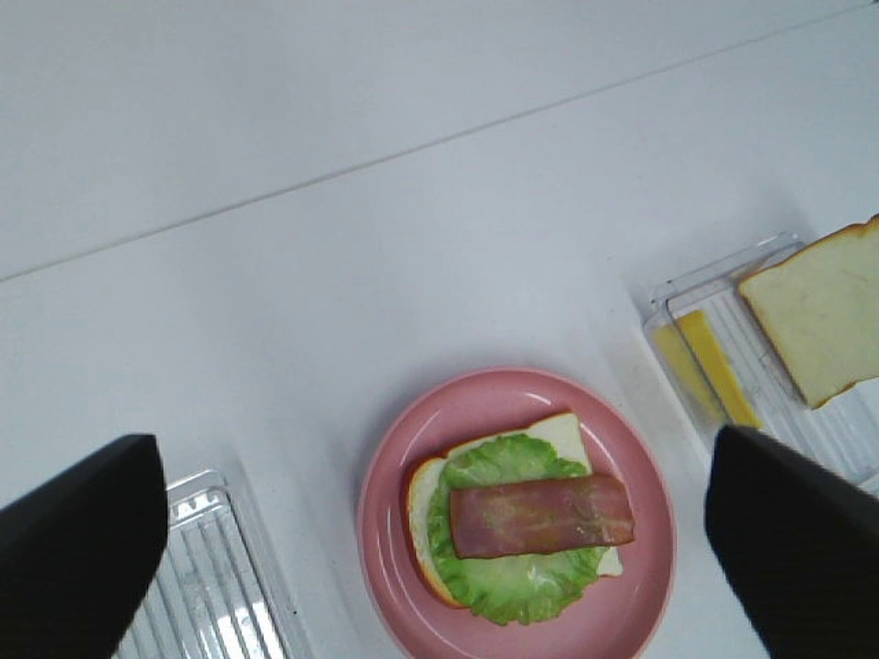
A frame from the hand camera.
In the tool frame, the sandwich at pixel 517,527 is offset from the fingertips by five centimetres right, twenty-two centimetres down and twenty-five centimetres forward.
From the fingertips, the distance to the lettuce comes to thirty-five centimetres.
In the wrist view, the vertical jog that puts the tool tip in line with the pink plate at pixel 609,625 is twenty-nine centimetres down.
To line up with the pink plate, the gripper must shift right.
